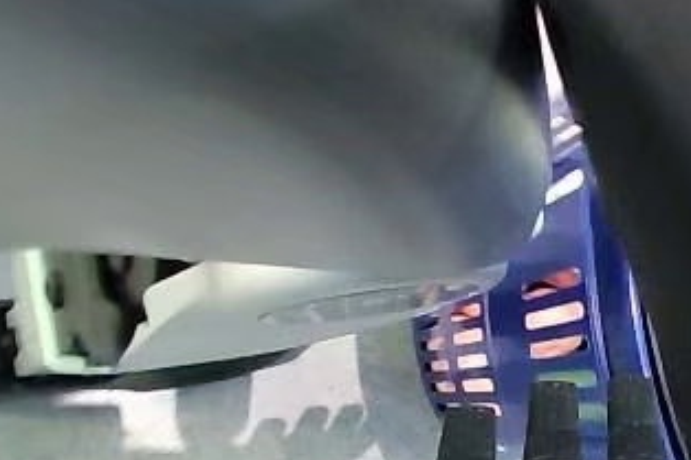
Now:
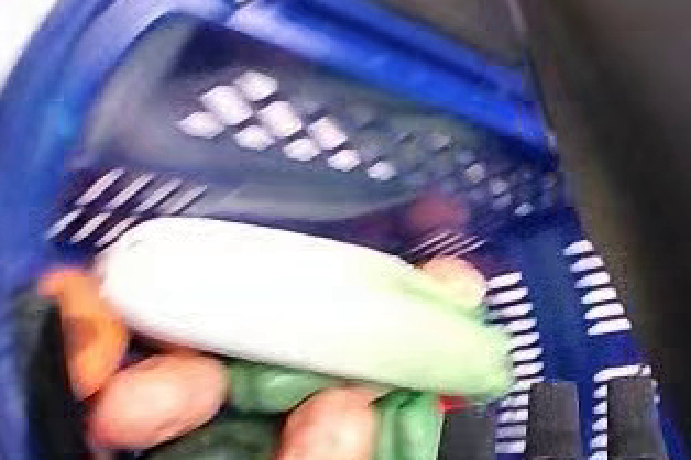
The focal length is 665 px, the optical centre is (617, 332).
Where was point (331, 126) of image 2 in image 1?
out of view
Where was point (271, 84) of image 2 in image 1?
out of view
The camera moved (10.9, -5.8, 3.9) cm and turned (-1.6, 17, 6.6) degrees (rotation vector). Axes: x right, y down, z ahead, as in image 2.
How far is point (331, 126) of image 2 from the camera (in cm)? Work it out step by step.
Match in image 1: out of view, so can't triangulate
Estimated depth ~ 36.5 cm
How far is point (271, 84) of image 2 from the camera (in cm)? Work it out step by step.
Match in image 1: out of view, so can't triangulate
Estimated depth ~ 31.9 cm
